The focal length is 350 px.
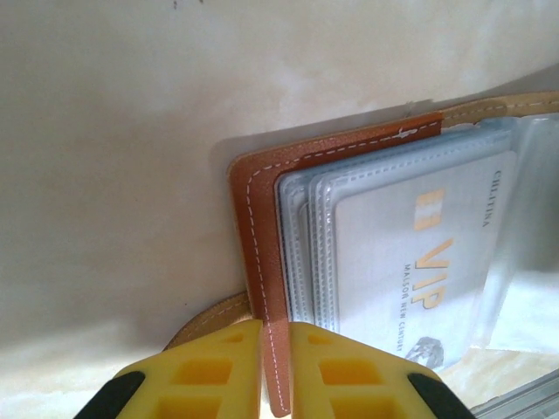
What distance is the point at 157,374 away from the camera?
0.063m

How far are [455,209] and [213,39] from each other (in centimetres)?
7.5

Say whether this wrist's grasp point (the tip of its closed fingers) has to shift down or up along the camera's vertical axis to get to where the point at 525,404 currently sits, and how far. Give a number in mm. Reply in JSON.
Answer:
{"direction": "down", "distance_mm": 100}

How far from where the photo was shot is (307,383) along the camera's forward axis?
61mm

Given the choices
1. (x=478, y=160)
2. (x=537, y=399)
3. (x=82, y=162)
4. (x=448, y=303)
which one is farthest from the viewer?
(x=537, y=399)

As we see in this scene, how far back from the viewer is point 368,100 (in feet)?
0.273

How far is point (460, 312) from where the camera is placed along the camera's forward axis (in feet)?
0.390

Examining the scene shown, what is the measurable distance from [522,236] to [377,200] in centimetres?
6.1

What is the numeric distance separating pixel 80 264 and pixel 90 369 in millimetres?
35

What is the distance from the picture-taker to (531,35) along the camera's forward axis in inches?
3.59

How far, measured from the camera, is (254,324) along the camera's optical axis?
86 millimetres

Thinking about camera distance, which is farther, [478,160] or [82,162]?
[478,160]

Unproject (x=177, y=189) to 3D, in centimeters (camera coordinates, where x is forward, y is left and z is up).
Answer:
(7.7, 2.2, 0.5)

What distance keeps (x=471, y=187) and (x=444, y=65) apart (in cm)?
3.2

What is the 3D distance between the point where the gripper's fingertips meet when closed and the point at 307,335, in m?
0.016

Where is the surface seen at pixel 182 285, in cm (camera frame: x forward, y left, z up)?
(9.0, 2.4, -1.9)

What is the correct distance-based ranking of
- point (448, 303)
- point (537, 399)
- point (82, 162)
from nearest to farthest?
point (82, 162)
point (448, 303)
point (537, 399)

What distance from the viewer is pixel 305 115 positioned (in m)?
0.079

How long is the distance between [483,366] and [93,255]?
0.199 m

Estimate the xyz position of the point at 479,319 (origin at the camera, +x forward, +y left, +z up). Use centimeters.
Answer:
(12.9, -7.8, -4.1)

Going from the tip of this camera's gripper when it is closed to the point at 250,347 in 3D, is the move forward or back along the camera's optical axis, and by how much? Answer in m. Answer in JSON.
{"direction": "back", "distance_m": 0.020}

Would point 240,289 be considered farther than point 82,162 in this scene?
Yes

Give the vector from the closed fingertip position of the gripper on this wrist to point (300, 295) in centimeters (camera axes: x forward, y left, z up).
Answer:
(0.2, -0.7, 1.1)

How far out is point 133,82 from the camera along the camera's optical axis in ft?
0.211

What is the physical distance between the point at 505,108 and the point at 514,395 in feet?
0.715

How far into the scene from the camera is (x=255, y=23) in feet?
0.219
